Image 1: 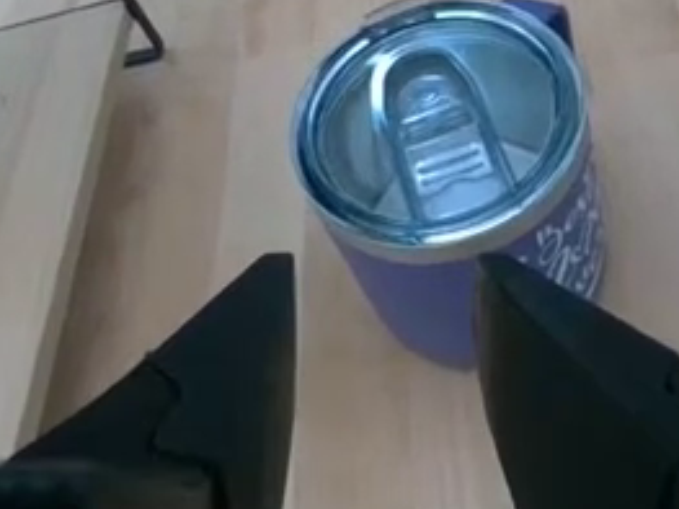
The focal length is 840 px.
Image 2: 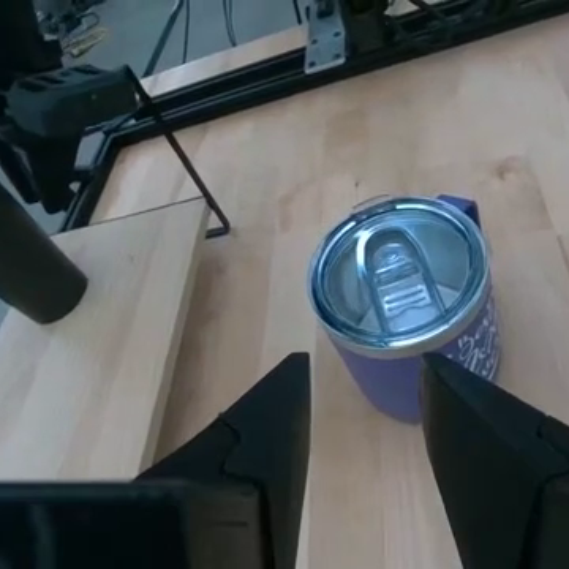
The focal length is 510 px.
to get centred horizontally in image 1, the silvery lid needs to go left.
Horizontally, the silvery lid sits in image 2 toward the right.
